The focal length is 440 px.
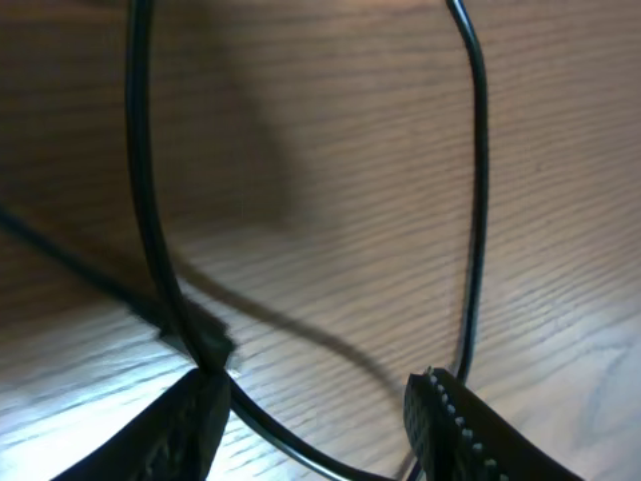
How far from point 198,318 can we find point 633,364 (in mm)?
251

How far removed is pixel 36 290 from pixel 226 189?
0.175 feet

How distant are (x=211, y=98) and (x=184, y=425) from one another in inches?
3.32

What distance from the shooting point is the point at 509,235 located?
0.18 metres

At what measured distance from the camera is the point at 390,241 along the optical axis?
0.15 m

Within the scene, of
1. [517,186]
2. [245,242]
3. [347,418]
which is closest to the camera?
[245,242]

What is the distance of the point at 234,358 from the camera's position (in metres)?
0.13

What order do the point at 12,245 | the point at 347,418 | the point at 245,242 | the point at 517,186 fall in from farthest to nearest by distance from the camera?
1. the point at 517,186
2. the point at 347,418
3. the point at 245,242
4. the point at 12,245

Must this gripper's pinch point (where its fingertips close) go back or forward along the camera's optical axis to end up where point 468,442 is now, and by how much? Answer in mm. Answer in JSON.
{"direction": "back", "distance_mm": 31}

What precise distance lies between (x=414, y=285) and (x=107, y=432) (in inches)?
4.27

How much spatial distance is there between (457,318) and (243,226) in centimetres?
9.7

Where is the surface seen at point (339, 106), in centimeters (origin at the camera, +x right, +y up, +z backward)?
(0.6, 4.2, -13.7)

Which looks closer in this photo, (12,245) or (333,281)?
(12,245)

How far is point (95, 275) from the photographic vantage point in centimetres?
11.0

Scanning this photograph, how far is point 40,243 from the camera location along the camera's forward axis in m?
0.10

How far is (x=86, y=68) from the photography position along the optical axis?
10.3 cm

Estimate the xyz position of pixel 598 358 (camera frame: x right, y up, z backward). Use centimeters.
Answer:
(14.7, -6.2, -22.7)

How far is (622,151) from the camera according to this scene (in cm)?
21.2

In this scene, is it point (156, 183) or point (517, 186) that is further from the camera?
point (517, 186)

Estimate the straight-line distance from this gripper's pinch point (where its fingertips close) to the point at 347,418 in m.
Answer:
0.07

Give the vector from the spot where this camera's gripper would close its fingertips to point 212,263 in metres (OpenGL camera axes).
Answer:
(-0.030, 0.027, -0.029)

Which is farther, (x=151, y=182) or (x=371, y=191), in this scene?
(x=371, y=191)

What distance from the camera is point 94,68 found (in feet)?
0.34

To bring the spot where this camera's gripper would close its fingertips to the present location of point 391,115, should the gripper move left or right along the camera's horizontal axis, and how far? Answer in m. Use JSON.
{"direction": "right", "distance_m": 0.025}

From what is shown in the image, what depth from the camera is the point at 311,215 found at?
0.14m

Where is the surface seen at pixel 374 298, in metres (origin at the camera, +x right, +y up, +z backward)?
(0.019, -0.020, -0.153)
